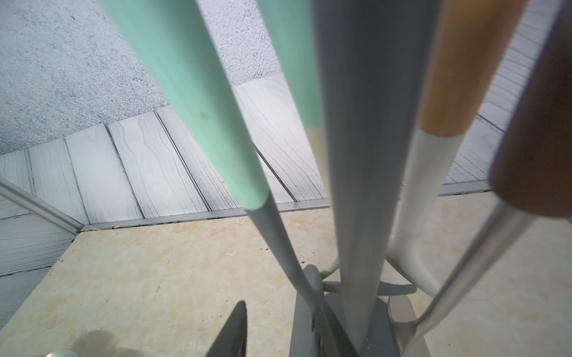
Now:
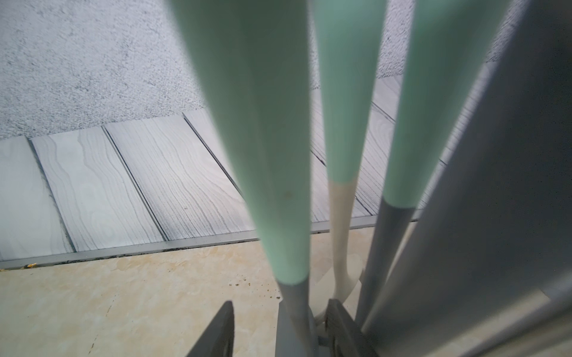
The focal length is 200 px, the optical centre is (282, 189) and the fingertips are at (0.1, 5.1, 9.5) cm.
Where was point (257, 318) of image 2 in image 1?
[283, 278]
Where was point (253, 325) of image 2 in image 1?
[280, 283]
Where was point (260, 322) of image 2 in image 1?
[286, 281]
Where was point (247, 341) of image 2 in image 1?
[274, 295]
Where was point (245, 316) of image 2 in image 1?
[273, 275]
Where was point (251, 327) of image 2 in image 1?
[278, 284]
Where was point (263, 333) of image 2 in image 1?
[287, 290]
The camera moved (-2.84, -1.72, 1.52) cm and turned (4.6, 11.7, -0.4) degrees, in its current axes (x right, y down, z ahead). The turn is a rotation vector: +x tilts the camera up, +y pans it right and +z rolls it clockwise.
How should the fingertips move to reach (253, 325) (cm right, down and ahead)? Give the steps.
Same point in image 1: (280, 283)
Lens distortion: small, but non-square pixels can throw off triangulation
Depth by eye ≈ 30.5 cm
Right of the camera ≈ -4.4 cm
Down from the camera ≈ 19.3 cm
Offset = (right, down, depth) − fingertips = (-4.4, 19.3, 30.5) − (0.1, 5.1, 9.5) = (-4.5, 14.2, 21.0) cm
Between the fingers? no
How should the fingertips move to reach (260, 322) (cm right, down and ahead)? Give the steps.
Same point in image 1: (286, 281)
Lens distortion: small, but non-square pixels can throw off triangulation
Depth by eye ≈ 30.7 cm
Right of the camera ≈ -3.4 cm
Down from the camera ≈ 18.9 cm
Offset = (right, down, depth) − fingertips = (-3.4, 18.9, 30.7) − (0.1, 5.1, 9.5) = (-3.5, 13.8, 21.2) cm
Between the fingers? no
